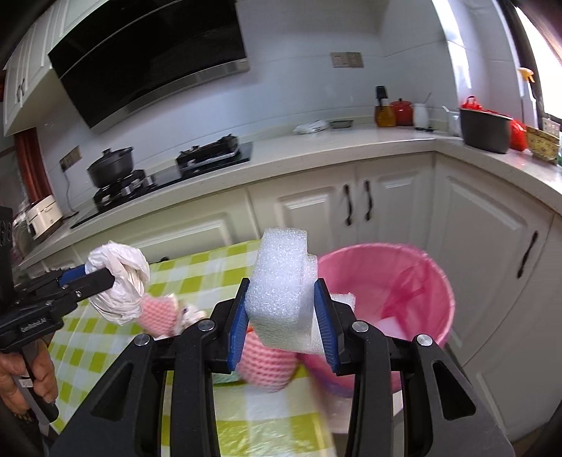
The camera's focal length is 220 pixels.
* **the white foam block at column 281, row 292 / the pink-lined bin at column 414, row 281 distance (centimetres):** 32
* **measured distance point column 415, row 393 to point column 218, row 203 (centimetres):** 57
* **which farther the white foam block at column 281, row 292 vs point column 415, row 393:** white foam block at column 281, row 292
* **point column 374, row 405 z-depth (centimetres):** 4
* **point column 274, row 170 vs the pink-lined bin at column 414, row 281 closest:** pink-lined bin at column 414, row 281
* **greater camera distance (point column 218, row 203, point column 221, row 393):** point column 218, row 203
* **point column 361, row 110 depth from viewpoint (centimetres):** 97
